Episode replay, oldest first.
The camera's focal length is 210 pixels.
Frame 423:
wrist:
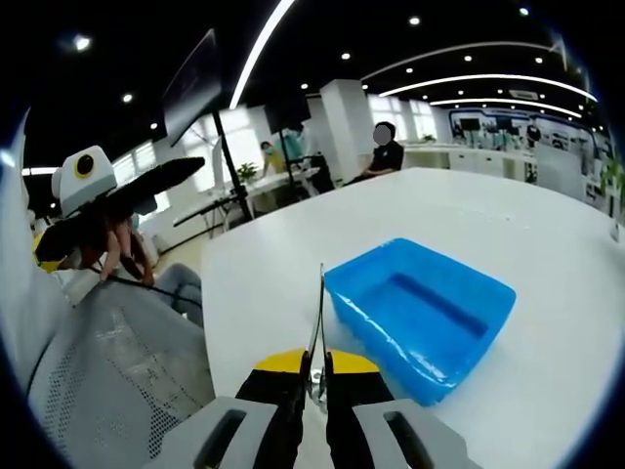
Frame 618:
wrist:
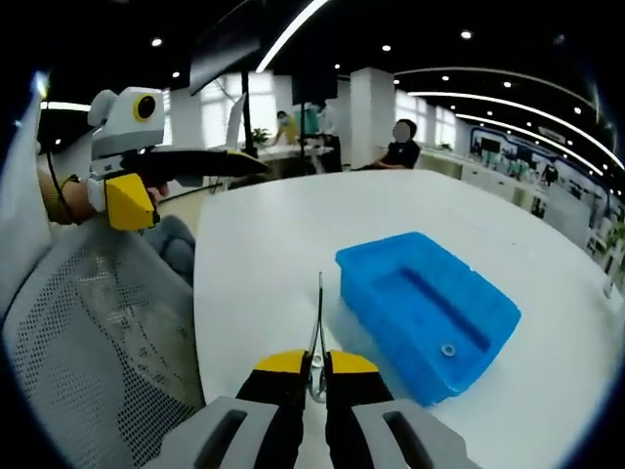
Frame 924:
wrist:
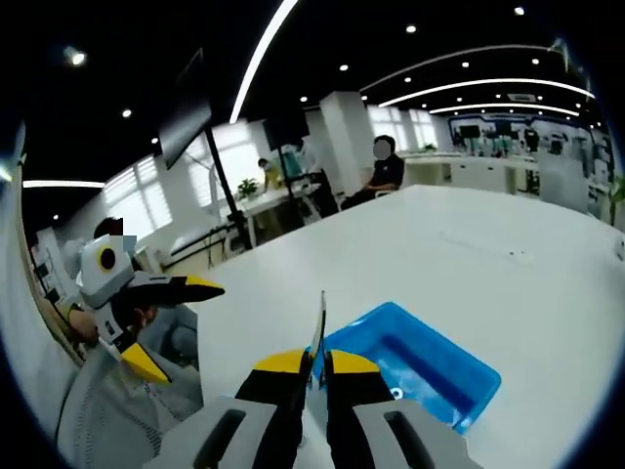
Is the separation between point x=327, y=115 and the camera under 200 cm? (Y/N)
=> N
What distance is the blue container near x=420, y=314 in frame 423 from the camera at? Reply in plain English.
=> That's 19.4 cm.
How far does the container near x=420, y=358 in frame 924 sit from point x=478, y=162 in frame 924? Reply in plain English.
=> I get 250.0 cm.
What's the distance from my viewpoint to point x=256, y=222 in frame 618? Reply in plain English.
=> I'd say 39.9 cm.
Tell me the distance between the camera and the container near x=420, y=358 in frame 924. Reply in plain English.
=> The camera is 19.0 cm from the container near x=420, y=358 in frame 924.
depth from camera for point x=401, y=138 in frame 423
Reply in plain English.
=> 457.9 cm.
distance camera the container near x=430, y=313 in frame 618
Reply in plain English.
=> About 18.8 cm from the camera.
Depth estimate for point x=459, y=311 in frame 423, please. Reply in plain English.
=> 17.2 cm from the camera.
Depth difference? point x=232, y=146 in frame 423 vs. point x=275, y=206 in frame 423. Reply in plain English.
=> Just about 60.0 cm.
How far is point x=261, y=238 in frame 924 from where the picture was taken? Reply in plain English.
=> Estimated at 282.1 cm.
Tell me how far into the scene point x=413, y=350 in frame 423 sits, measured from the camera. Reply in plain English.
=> Point x=413, y=350 in frame 423 sits about 15.9 cm away.
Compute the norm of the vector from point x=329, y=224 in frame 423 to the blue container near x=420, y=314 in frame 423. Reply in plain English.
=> It comes to 34.0 cm.
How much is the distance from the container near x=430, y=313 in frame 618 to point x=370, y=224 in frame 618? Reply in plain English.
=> Roughly 22.4 cm.
